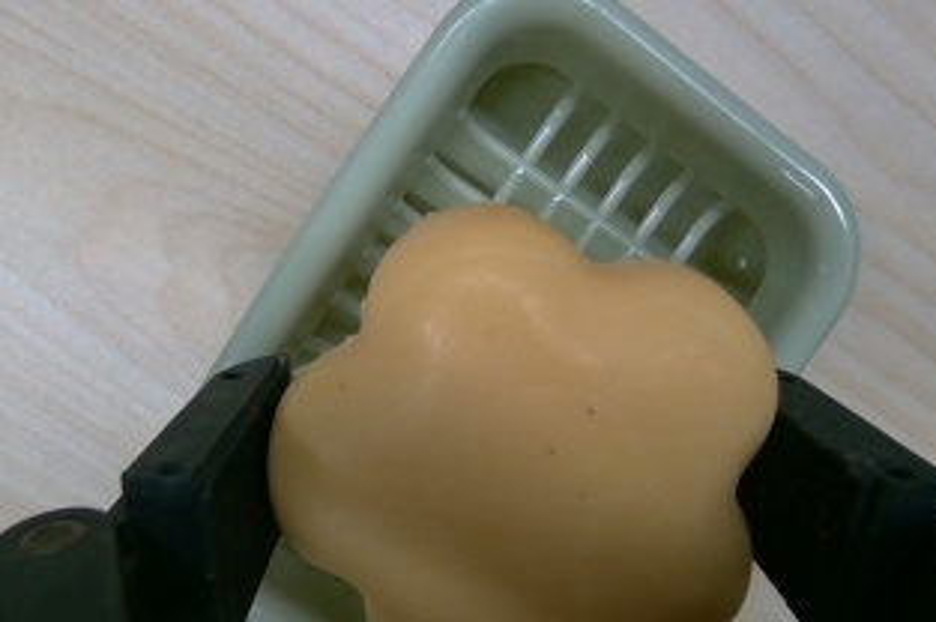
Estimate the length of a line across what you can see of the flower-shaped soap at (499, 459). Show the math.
Actual span: about 6.1 cm
Edges: (292, 388), (750, 547)
Span in pixels = sqrt((750 - 292)^2 + (547 - 388)^2) = 485 px
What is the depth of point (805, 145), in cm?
14.5
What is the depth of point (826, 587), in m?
0.071
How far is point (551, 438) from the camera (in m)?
0.072
